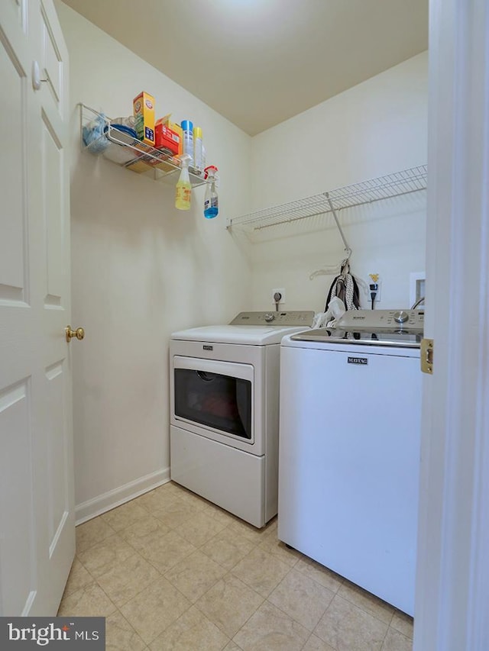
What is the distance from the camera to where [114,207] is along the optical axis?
1581mm

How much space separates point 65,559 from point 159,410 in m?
0.81

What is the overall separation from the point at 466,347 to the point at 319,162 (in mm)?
1884

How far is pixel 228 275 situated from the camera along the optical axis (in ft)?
7.36

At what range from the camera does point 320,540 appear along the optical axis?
120 cm

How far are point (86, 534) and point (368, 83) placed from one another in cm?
290

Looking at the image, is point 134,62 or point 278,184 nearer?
point 134,62

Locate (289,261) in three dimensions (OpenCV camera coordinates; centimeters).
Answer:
(33, -47, 219)

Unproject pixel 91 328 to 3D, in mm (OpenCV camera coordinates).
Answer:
(-778, 16, 1507)

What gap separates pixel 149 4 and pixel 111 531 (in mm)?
2478

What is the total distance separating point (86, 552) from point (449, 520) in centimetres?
144

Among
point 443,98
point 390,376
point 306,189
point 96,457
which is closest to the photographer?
point 443,98

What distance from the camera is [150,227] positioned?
1.74 m

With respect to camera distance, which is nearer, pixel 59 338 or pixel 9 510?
pixel 9 510

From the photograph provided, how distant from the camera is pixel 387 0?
1.34m

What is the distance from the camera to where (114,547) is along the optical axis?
132cm

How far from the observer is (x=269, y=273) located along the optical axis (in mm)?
2326

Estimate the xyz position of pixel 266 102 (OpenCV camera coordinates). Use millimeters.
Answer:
(148, -1516, 2016)

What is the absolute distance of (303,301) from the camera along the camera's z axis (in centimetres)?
211

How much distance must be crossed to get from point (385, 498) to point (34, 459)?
111 centimetres

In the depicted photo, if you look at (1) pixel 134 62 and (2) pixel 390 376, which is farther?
(1) pixel 134 62

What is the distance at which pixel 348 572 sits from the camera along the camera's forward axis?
1.12 metres

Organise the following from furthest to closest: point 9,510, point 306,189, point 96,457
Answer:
point 306,189, point 96,457, point 9,510
